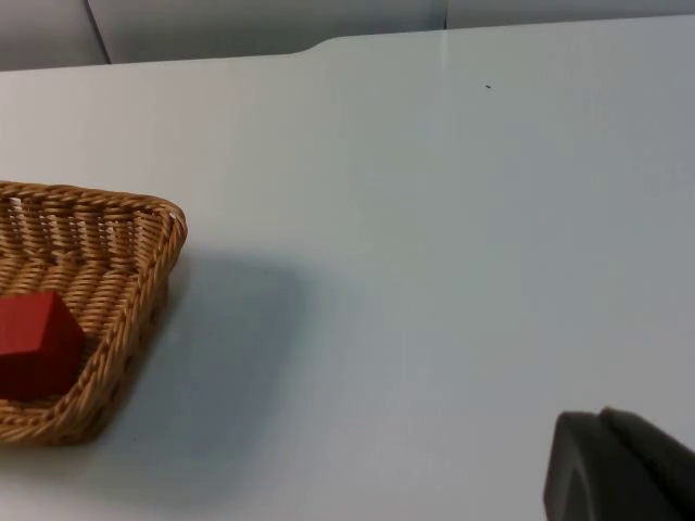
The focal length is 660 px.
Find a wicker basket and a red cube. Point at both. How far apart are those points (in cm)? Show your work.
Wicker basket: at (104, 249), depth ~ 51.1 cm
Red cube: at (41, 337), depth ~ 41.0 cm
Difference in the image plane ~ 5.9 cm
Depth difference = 51.1 - 41.0 = 10.1 cm
Distance = sqrt(difference in the image plane**2 + depth difference**2) = sqrt(5.9**2 + 10.1**2) = 11.7 cm
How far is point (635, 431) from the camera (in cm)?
11.0
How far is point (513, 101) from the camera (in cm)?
64.8
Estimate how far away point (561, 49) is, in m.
0.699
